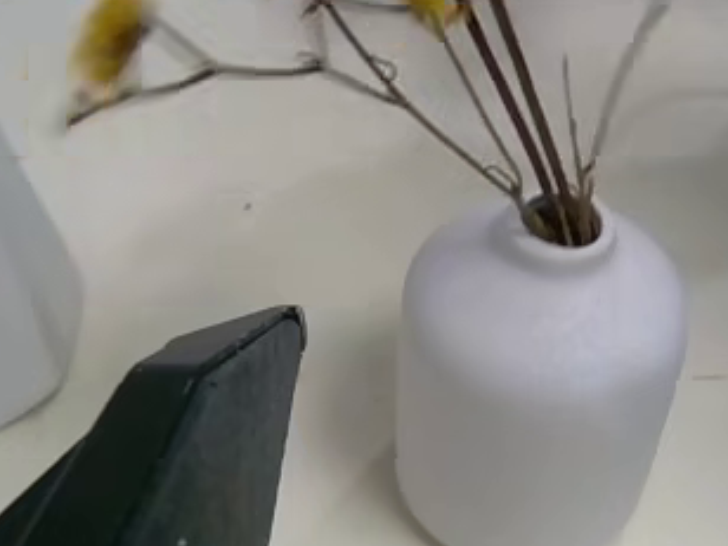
(1) Find the squat vase. Give the pixel, then the depth in cm.
Solution: 540,379, 20.1 cm
(2) Tell me the distance from the camera to point 601,516. I need it in cm. Digits only.
Solution: 23.5
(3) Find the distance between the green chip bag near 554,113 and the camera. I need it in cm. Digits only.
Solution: green chip bag not visible
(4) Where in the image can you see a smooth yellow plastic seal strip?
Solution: not visible
(5) From the camera's viewpoint, is point 251,424 closer in than point 521,436?
Solution: yes
